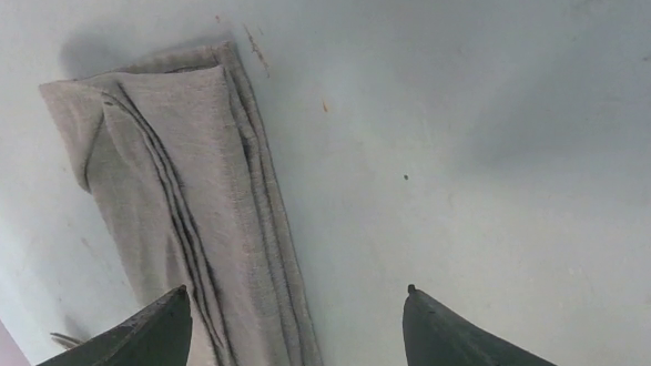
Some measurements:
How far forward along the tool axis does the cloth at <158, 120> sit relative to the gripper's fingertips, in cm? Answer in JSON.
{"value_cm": 12.6}
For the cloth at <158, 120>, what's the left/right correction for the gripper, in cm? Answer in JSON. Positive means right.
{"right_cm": -7.3}
